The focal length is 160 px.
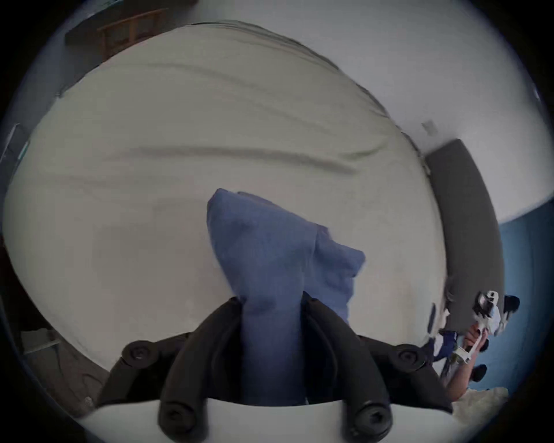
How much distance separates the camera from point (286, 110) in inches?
11.91

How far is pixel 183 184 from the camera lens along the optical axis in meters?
0.17

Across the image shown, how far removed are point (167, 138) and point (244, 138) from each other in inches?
4.57

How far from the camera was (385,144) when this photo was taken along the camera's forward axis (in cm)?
55.3

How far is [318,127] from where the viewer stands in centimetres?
33.6

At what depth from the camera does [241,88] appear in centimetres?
26.6

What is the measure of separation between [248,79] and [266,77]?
0.218 ft

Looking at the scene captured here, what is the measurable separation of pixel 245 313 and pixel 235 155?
0.20m

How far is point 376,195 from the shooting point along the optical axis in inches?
14.80

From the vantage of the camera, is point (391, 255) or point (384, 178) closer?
point (391, 255)

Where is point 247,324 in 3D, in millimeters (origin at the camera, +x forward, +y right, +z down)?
(77, -16, 56)

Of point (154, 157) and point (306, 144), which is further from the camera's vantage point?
point (306, 144)

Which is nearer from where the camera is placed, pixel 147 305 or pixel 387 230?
pixel 147 305

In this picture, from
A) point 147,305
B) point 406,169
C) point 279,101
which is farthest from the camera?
point 406,169

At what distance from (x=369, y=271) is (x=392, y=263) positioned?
120mm

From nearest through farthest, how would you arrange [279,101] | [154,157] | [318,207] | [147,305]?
[147,305], [154,157], [318,207], [279,101]

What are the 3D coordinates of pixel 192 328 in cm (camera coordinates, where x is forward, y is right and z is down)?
(13.6, -9.1, 11.5)

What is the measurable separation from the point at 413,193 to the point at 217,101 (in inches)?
31.90

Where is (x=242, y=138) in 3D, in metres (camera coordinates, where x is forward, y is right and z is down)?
(0.231, -0.053, -0.130)

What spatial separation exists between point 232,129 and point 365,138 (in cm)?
44.8

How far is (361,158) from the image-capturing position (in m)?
0.39

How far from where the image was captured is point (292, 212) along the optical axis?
23.4 cm

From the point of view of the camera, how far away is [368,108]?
629 millimetres
